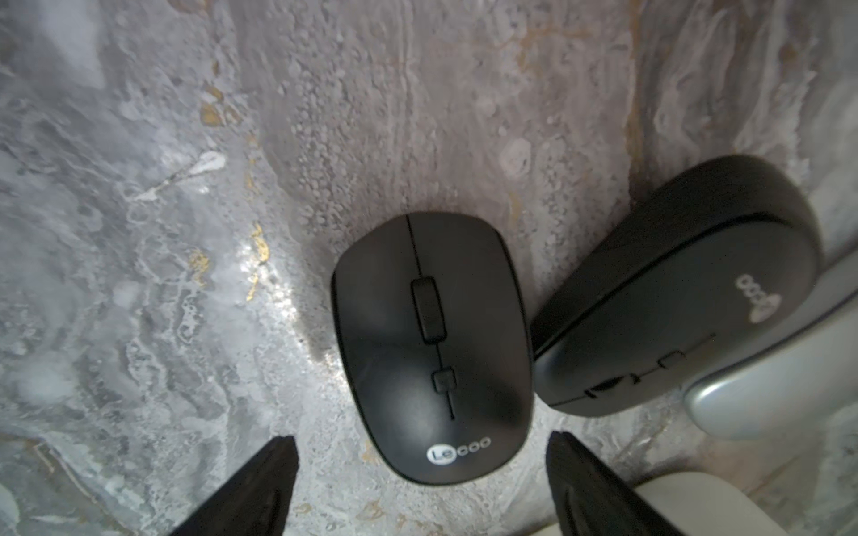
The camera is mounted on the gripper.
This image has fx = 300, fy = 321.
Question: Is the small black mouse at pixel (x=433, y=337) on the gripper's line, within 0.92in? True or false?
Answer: false

